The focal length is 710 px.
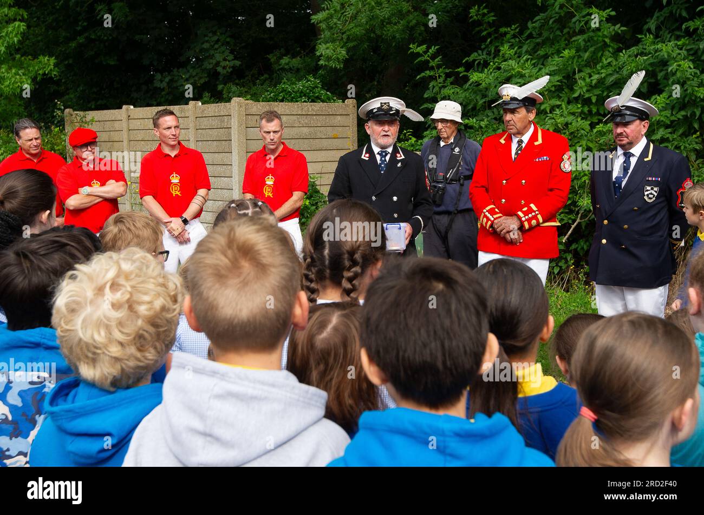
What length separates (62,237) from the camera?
2.77 metres

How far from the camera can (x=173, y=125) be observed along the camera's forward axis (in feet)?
21.6

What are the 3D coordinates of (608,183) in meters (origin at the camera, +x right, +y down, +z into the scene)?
(1.86, -0.54, 5.16)

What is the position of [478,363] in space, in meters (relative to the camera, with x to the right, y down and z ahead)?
(0.31, 0.26, 1.75)

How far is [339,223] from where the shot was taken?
3.23 metres

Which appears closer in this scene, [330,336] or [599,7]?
[330,336]

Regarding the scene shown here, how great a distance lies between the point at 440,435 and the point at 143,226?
270 cm

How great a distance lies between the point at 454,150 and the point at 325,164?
4.72 metres

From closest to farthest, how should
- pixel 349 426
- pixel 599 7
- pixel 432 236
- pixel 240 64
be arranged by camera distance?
pixel 349 426 → pixel 432 236 → pixel 599 7 → pixel 240 64

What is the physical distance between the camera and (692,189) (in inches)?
174

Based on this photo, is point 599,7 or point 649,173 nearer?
point 649,173

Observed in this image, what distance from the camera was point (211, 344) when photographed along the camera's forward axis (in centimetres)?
197

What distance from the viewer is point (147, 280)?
2125 mm

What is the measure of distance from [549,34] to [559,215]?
2.53 m

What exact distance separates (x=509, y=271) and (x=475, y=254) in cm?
443

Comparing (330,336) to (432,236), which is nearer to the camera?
(330,336)

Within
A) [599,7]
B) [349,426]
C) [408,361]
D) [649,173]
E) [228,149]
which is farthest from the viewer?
[228,149]

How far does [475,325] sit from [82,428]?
1.14 meters

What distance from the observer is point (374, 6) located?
11344mm

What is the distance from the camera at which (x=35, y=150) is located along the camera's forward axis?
7.05m

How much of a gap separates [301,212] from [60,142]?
24.4 feet

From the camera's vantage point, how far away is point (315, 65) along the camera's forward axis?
610 inches

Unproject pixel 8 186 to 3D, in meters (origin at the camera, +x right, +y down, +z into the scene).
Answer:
(-1.89, -0.39, 3.91)
